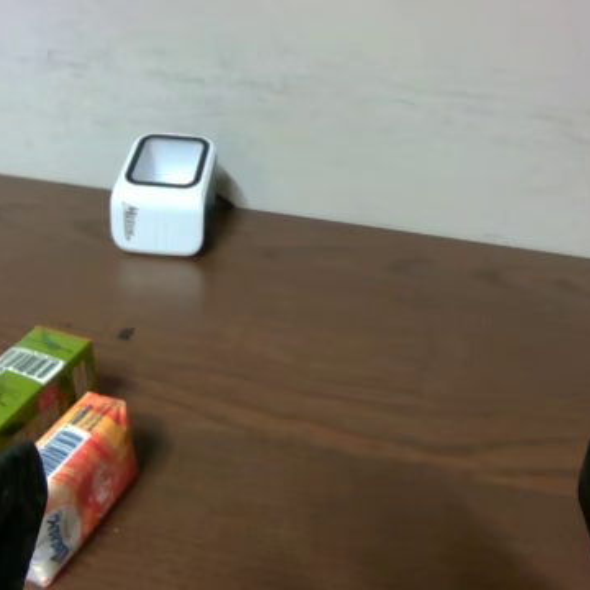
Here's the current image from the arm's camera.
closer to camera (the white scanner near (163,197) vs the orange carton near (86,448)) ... The orange carton.
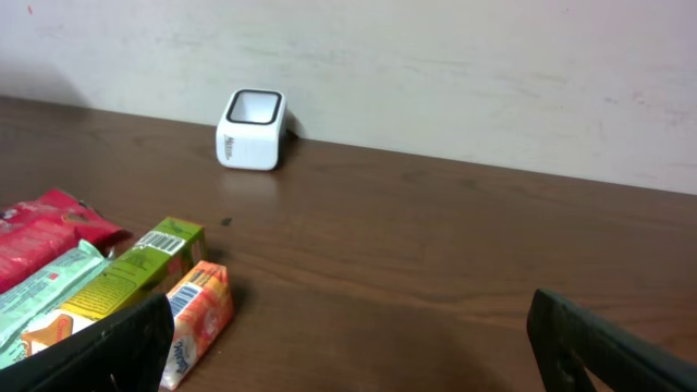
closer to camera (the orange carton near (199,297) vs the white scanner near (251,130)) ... The orange carton.
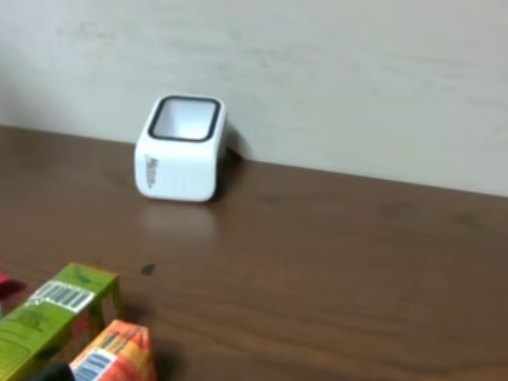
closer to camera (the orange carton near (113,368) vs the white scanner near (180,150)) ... The orange carton.
